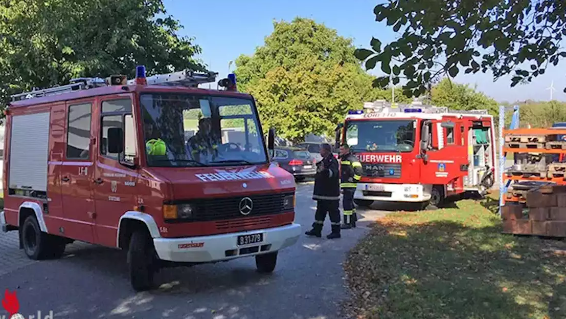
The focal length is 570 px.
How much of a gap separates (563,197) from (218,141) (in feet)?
20.7

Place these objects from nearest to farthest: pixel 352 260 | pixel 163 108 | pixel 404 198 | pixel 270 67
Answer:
pixel 163 108 → pixel 352 260 → pixel 404 198 → pixel 270 67

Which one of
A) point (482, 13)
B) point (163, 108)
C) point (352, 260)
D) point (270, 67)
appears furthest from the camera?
point (270, 67)

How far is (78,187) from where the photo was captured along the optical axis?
24.5ft

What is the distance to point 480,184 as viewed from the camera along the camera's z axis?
16124mm

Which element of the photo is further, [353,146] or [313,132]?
[313,132]

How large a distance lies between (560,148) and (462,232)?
110 inches

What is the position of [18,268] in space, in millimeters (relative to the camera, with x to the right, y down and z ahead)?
(-3788, 1558, 8022)

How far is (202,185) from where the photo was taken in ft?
20.7

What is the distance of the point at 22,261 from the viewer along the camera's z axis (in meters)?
8.56

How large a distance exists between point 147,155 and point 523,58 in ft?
13.5

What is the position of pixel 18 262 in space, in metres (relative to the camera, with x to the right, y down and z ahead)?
(-4.00, 1.56, 8.49)

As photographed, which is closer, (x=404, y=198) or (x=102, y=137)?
(x=102, y=137)

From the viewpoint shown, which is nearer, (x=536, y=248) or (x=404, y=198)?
(x=536, y=248)

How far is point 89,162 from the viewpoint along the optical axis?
287 inches

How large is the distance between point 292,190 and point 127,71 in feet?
34.8

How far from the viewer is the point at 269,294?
6666mm

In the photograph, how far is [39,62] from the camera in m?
15.7

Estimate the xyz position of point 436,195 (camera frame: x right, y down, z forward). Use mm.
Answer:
(3974, 928, 14755)

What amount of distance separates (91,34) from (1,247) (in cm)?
794

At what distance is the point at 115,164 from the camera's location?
6.83m

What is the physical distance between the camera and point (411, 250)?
8.89 m

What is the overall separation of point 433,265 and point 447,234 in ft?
8.96
